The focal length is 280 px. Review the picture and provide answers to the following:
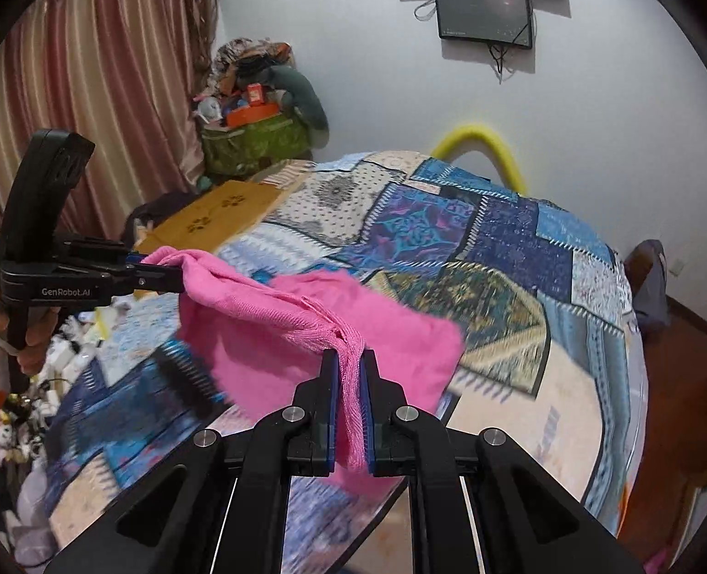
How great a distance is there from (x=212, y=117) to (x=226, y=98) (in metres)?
0.150

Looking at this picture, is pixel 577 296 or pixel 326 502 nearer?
pixel 326 502

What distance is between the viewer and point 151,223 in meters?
0.793

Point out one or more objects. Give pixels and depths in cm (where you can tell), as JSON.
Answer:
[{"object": "screen", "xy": [485, 17]}, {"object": "curtain", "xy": [92, 106]}, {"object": "pink garment", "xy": [271, 325]}, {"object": "bedspread", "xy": [490, 243], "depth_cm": 46.2}, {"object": "yellow foam arch", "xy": [485, 147], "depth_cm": 109.3}]

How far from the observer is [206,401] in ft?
0.781

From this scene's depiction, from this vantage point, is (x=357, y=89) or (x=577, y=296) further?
(x=357, y=89)

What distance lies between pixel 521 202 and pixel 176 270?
24.42 inches

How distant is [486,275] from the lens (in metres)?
0.349

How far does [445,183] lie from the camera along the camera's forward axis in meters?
0.591

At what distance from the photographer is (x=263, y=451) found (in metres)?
0.060

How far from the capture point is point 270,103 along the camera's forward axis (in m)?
1.257

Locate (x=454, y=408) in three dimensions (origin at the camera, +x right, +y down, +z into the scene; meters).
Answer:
(0.093, 0.110, 0.230)

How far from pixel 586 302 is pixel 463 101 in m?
1.093

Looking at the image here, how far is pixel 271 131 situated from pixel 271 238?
3.592 feet

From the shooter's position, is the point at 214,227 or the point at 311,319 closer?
the point at 311,319

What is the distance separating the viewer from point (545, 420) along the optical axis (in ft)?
0.666

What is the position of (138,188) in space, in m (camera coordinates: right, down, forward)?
(-1.211, -0.571, 1.192)

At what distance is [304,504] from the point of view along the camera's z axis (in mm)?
174
